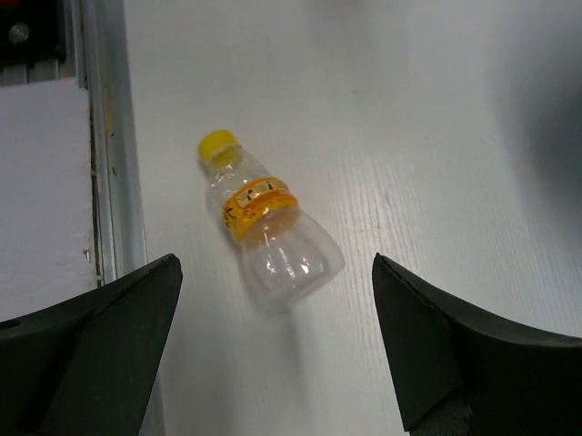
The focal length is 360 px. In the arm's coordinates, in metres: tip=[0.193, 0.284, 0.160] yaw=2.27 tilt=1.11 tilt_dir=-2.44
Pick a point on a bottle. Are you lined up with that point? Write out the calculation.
Bottle: pixel (289, 254)
Going straight down, the gripper lands at: (282, 281)
Error right in the picture ≈ 0.005 m
Error up in the picture ≈ 0.020 m
Picture right, in the arm's axes = (cos(yaw), sin(yaw)) = (cos(2.27), sin(2.27)) = (-0.644, 0.765)
Picture up, in the arm's axes = (-sin(yaw), cos(yaw)) = (-0.765, -0.644)
Move = error right · picture right + error up · picture up = 0.005 · (-0.644, 0.765) + 0.020 · (-0.765, -0.644) = (-0.019, -0.009) m
New position = tip + move = (0.193, 0.284) + (-0.019, -0.009) = (0.174, 0.275) m
Length of the move = √((-0.019)² + (-0.009)²) = 0.021 m
Lined up (within 0.02 m)? 0.021 ≥ 0.02, so no
